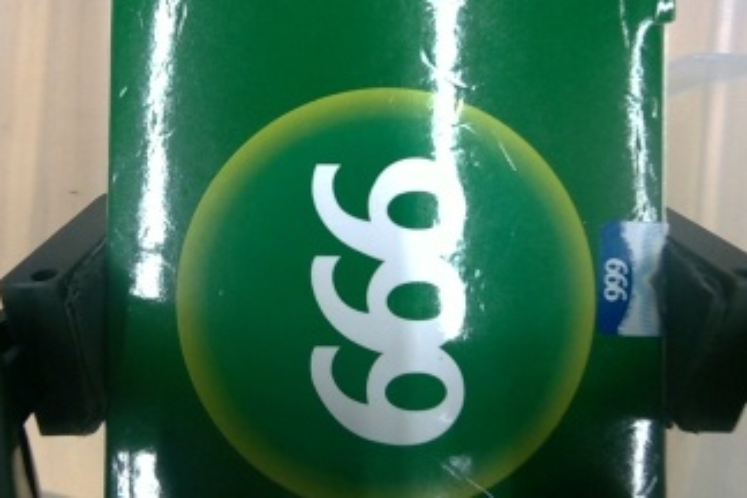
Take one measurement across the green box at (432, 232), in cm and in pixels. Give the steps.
Real size ≈ 8.3 cm
Opposite edges: (109, 232), (662, 232)
Apparent size = 662 - 109 = 553 px
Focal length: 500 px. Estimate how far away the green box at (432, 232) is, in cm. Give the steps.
Depth = focal length * real size / apparent size = 500 * 8.3 / 553 = 7.5 cm
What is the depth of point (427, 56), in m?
0.072
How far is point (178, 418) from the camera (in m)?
0.075
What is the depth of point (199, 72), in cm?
7.2
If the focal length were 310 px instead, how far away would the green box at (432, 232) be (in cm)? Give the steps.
Depth = focal length * real size / apparent size = 310 * 8.3 / 553 = 4.7 cm
